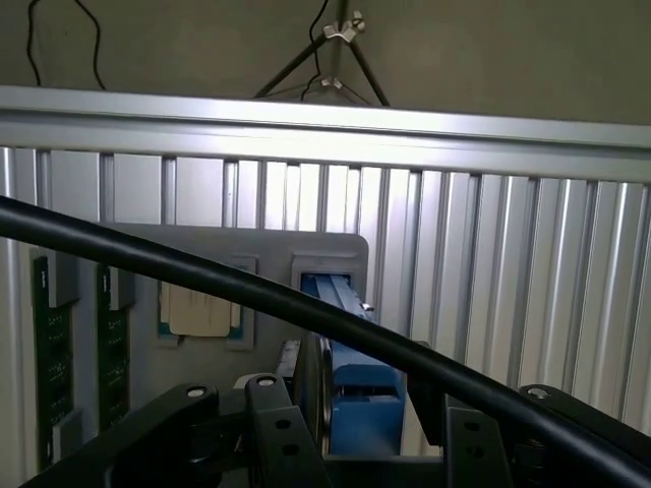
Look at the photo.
is the point near x=326, y=397 more distant from the lens than the grey holder near x=120, y=291
Reply YES or NO.
NO

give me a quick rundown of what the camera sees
A grey panel holding some electronic parts sits on a silvery metal surface, with a blue object near the gripper. Black gripper parts fill the bottom edge and a thick black tube or cable cuts diagonally across the view. Behind the metal edge there's a dull greenish-grey background with thin dark wires and what looks like a stand.

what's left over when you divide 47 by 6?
The remainder is 5, since 6 times 7 is 42.

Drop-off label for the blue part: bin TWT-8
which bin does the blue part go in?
bin TWT-8

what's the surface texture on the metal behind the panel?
It has straight parallel ridges and grooves.

How long would a straight line from the spot at pixel x=301, y=440 to the grey holder near x=120, y=291 be?
7.6in

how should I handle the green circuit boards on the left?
Hold them lightly by the edges, don't touch the components or contacts, and take care with static.

